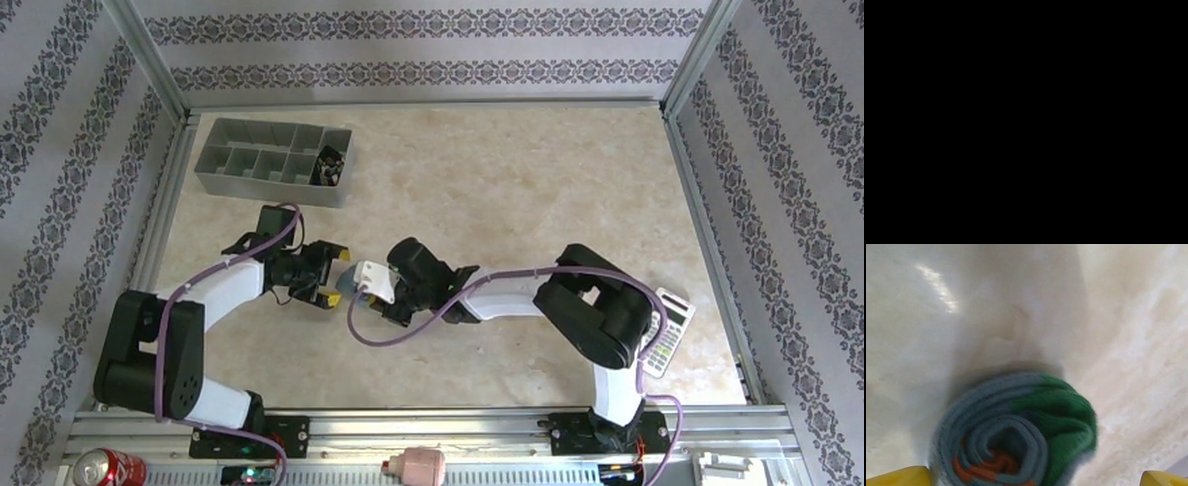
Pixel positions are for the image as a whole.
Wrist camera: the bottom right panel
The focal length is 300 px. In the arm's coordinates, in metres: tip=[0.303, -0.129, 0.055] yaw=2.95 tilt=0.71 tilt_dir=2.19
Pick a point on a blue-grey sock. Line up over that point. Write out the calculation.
Blue-grey sock: pixel (1012, 449)
Where the gripper would land: (993, 415)
Offset right in the picture ≈ 0.001 m
Offset up in the picture ≈ -0.010 m
Picture right, in the arm's axes = (cos(yaw), sin(yaw)) = (cos(2.95), sin(2.95)) = (-0.982, 0.190)
Picture up, in the arm's axes = (-sin(yaw), cos(yaw)) = (-0.190, -0.982)
Move = offset right × picture right + offset up × picture up = 0.001 × (-0.982, 0.190) + (-0.010) × (-0.190, -0.982) = (0.001, 0.010) m
New position = tip + move = (0.303, -0.129) + (0.001, 0.010) = (0.304, -0.119) m
Length of the move = √(0.001² + 0.010²) = 0.010 m
Already lined up (within 0.02 m)? 0.010 < 0.02, so yes
